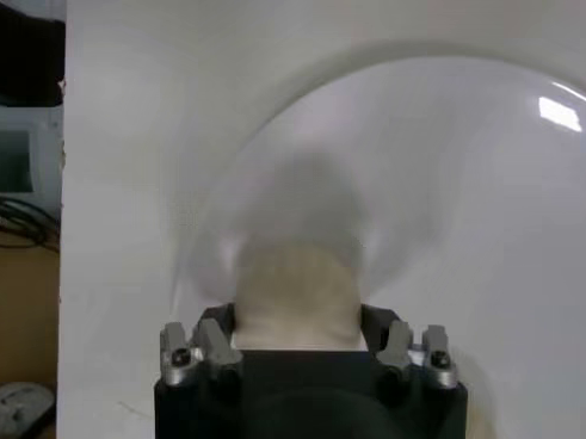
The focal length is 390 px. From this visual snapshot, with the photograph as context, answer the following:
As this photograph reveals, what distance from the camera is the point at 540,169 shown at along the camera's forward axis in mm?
242

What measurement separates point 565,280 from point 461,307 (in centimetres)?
6.6

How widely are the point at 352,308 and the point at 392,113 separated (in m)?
0.117

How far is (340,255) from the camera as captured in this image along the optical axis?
0.806 feet

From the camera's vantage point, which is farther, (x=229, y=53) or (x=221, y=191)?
(x=229, y=53)

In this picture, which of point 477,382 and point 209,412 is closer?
point 209,412

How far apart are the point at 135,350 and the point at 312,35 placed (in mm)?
231

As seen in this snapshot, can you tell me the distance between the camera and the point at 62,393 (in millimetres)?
240

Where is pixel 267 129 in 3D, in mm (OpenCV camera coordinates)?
(-15, -52, 227)

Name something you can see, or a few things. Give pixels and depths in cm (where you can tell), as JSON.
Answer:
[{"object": "baozi", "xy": [293, 292]}, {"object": "white plate", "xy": [561, 115], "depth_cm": 23.4}]

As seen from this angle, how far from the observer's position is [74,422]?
24.0 cm

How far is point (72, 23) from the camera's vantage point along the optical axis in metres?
0.248

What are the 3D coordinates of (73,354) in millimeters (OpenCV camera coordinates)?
(-139, 86, 241)

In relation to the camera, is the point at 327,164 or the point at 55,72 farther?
the point at 55,72

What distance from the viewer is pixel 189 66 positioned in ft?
0.820

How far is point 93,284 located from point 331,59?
210mm

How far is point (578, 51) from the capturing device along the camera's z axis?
0.258 m

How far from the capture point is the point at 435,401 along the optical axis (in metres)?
0.143
